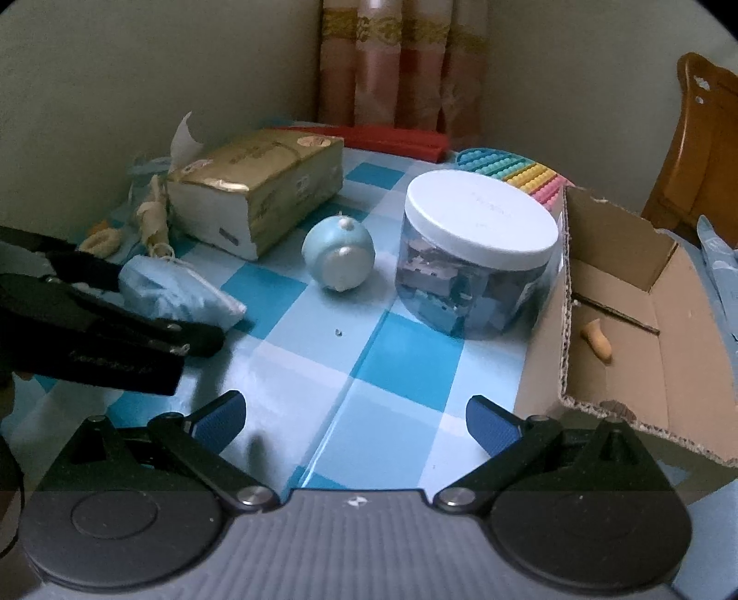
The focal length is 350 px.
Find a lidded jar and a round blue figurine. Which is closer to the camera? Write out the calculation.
Lidded jar: at (480, 254), depth ~ 16.7 cm
Round blue figurine: at (339, 256), depth ~ 20.4 cm
Comparison: 16.7 < 20.4
Answer: lidded jar
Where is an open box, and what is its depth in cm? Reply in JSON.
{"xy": [646, 323], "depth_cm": 22.0}
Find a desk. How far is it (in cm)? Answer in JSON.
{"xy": [369, 369], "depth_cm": 19.2}
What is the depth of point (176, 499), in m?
0.050
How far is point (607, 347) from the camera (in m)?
0.198
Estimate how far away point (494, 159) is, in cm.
41.9
